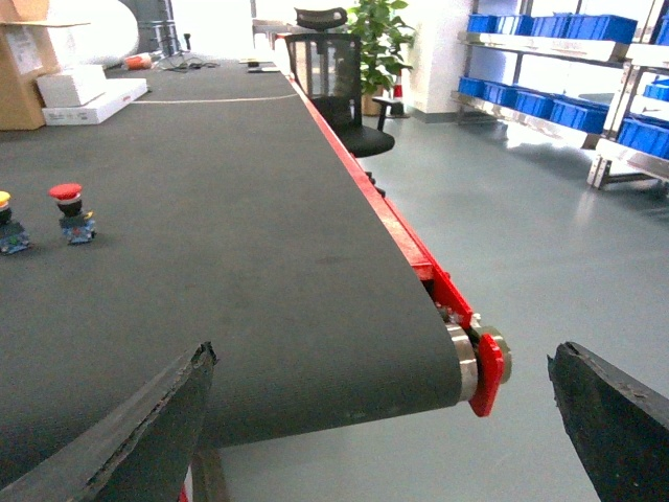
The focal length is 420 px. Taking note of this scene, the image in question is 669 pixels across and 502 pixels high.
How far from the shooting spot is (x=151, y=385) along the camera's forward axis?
0.263 ft

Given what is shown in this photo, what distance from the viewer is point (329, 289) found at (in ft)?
1.657

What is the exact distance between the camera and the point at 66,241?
59.9 cm

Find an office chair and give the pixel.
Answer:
(332, 73)

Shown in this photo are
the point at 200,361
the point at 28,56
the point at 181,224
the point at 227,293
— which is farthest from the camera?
the point at 28,56

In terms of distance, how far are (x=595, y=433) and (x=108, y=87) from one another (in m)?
1.682

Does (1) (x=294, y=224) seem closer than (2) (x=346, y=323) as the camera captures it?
No

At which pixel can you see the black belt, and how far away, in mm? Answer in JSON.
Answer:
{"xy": [241, 263], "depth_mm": 554}

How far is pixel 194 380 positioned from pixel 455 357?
0.381m

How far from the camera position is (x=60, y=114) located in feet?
3.790

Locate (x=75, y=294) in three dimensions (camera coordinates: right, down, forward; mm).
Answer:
(-308, 40, 489)

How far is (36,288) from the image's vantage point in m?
0.501

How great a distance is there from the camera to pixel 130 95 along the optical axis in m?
1.442

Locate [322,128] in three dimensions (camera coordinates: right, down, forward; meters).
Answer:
(-0.048, -0.369, 1.171)

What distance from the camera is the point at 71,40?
4.539 ft

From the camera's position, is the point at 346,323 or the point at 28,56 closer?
the point at 346,323

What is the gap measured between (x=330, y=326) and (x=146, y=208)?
1.422 feet

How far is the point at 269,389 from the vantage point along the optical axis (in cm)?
39.1

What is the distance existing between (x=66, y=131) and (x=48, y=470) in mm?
1321
